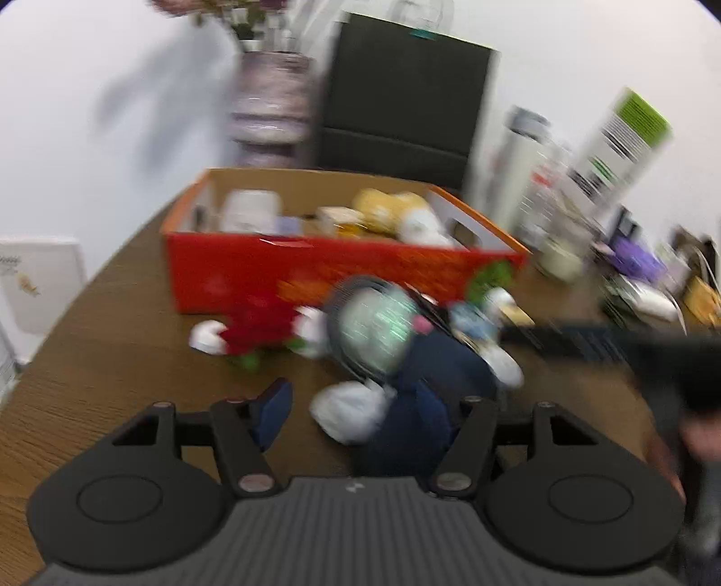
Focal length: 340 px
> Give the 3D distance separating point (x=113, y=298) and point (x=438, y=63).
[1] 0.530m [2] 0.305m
1
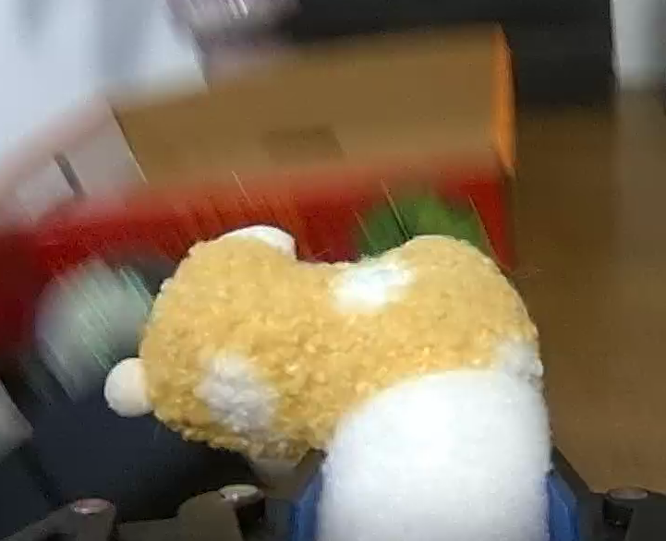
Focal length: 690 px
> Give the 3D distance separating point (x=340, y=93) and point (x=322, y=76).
0.019m
